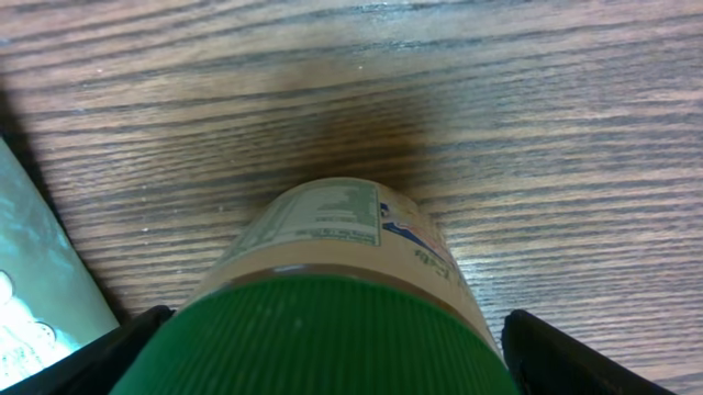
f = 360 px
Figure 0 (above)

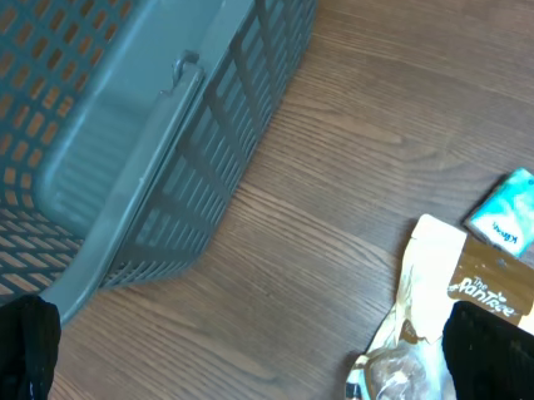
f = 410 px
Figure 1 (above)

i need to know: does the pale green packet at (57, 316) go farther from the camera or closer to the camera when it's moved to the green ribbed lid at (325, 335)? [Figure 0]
Closer
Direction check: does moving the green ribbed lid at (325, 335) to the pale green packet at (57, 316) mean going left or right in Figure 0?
Left
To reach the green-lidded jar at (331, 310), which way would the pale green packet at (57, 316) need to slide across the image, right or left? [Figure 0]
Right
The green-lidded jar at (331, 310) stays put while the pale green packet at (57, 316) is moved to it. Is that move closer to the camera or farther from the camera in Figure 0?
Closer
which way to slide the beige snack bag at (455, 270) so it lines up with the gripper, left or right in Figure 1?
Left
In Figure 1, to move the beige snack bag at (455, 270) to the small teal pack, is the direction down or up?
Up
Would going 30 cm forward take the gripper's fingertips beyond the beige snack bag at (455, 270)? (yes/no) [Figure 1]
Yes
